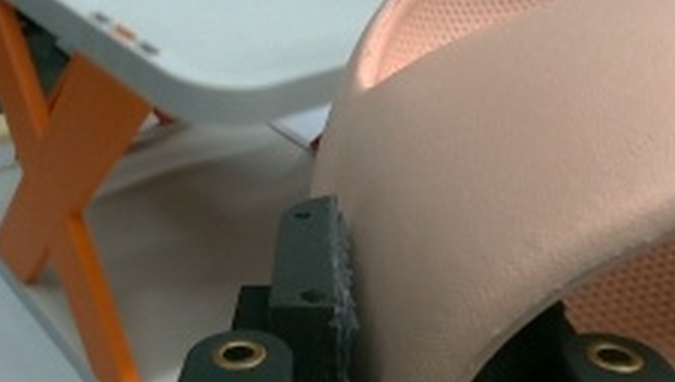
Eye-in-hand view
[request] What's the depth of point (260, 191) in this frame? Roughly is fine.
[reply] 44cm
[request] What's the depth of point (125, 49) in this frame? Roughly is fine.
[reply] 19cm
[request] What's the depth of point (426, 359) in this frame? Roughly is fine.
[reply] 7cm
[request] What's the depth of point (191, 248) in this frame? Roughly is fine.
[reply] 38cm
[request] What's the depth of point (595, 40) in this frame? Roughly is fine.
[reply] 8cm
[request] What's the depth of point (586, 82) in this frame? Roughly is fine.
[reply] 8cm
